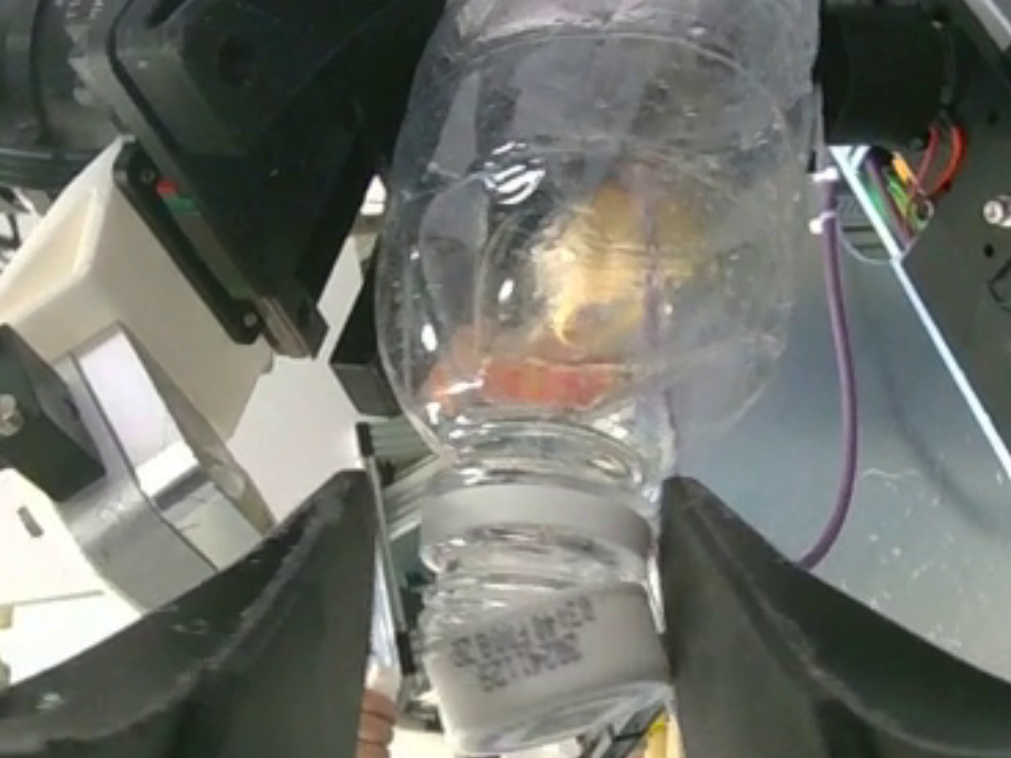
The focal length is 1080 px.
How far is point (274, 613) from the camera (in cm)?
9.1
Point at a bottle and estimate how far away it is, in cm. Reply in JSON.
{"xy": [585, 282], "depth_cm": 15.1}
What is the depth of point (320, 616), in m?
0.097
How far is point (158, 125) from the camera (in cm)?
16.5
